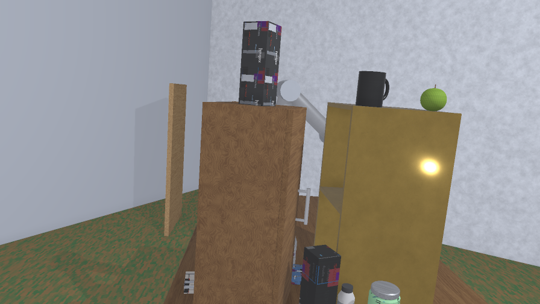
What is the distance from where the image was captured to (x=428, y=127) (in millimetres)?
1004

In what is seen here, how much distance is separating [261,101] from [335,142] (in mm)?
427

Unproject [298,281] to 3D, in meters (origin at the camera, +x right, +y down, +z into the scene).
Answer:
(0.089, 0.412, 1.210)

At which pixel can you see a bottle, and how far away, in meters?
[346, 294], 1.009 meters

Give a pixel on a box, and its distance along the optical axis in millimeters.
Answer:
[260,63], 921 millimeters

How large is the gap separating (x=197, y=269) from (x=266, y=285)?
18.1cm

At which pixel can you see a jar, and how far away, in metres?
(384, 293), 0.914 metres

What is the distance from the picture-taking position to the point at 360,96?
1032 mm

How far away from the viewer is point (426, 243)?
1.06 meters

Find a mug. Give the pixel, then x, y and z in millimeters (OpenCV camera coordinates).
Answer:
(372, 88), at (273, -168, 1013)

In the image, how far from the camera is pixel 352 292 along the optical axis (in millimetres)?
1021

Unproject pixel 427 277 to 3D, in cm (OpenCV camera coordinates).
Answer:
(44.6, 35.4, 107.4)

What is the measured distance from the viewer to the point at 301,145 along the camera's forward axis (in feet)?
3.49

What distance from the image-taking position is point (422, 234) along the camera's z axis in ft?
3.45

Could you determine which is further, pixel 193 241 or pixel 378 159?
pixel 193 241

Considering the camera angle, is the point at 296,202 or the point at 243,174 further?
the point at 296,202

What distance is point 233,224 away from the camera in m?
0.93

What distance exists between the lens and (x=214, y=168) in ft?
3.01

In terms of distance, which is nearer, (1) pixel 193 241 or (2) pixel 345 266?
(2) pixel 345 266

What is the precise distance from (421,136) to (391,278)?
0.41 metres

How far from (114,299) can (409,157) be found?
6.907 ft
